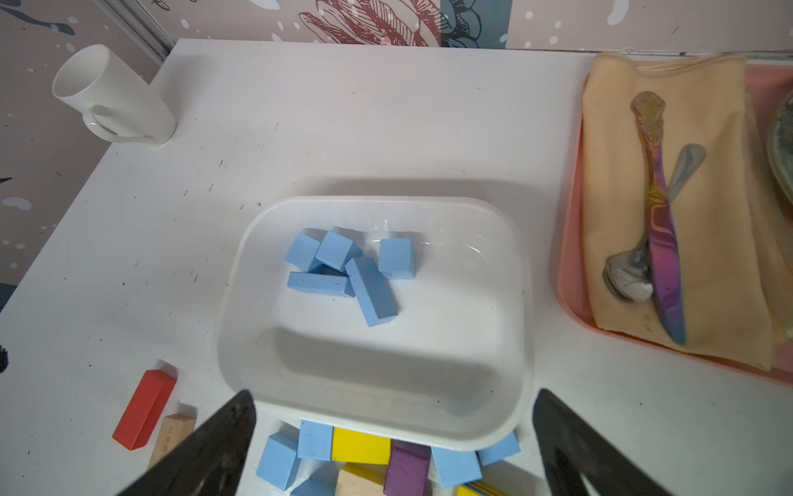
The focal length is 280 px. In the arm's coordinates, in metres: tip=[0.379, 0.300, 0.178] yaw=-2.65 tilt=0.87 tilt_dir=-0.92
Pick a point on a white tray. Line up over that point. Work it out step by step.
White tray: at (428, 377)
Going straight down, the gripper lands at: (430, 383)
Gap right in the image ≈ -0.001 m
Gap up in the image ≈ 0.004 m
Image right, in the arm's axes = (cos(yaw), sin(yaw)) = (cos(-2.65), sin(-2.65)) = (-0.882, -0.472)
Image up, in the arm's axes = (-sin(yaw), cos(yaw)) = (0.472, -0.882)
Move = gap right × image right + gap up × image up = -0.001 × (-0.882, -0.472) + 0.004 × (0.472, -0.882) = (0.003, -0.003) m
Goal = tip + move = (0.379, 0.300) + (0.003, -0.003) = (0.382, 0.297) m
Distance to move = √(0.003² + (-0.003)²) = 0.004 m
Already lined up (within 0.02 m)? 0.004 < 0.02, so yes
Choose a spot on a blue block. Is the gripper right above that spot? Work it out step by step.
Blue block: at (370, 284)
Going straight down, the gripper lands at: (430, 383)
Gap right in the image ≈ -0.049 m
Gap up in the image ≈ 0.077 m
Image right, in the arm's axes = (cos(yaw), sin(yaw)) = (cos(-2.65), sin(-2.65)) = (-0.882, -0.472)
Image up, in the arm's axes = (-sin(yaw), cos(yaw)) = (0.472, -0.882)
Move = gap right × image right + gap up × image up = -0.049 × (-0.882, -0.472) + 0.077 × (0.472, -0.882) = (0.080, -0.045) m
Goal = tip + move = (0.379, 0.300) + (0.080, -0.045) = (0.459, 0.255) m
Distance to move = √(0.080² + (-0.045)²) = 0.092 m
Lined up (within 0.02 m)? 0.092 ≥ 0.02, so no
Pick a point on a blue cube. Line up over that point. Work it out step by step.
Blue cube: at (397, 252)
Going straight down, the gripper lands at: (430, 383)
Gap right in the image ≈ -0.023 m
Gap up in the image ≈ 0.103 m
Image right, in the arm's axes = (cos(yaw), sin(yaw)) = (cos(-2.65), sin(-2.65)) = (-0.882, -0.472)
Image up, in the arm's axes = (-sin(yaw), cos(yaw)) = (0.472, -0.882)
Move = gap right × image right + gap up × image up = -0.023 × (-0.882, -0.472) + 0.103 × (0.472, -0.882) = (0.069, -0.080) m
Goal = tip + move = (0.379, 0.300) + (0.069, -0.080) = (0.448, 0.220) m
Distance to move = √(0.069² + (-0.080)²) = 0.106 m
Already lined up (within 0.02 m)? 0.106 ≥ 0.02, so no
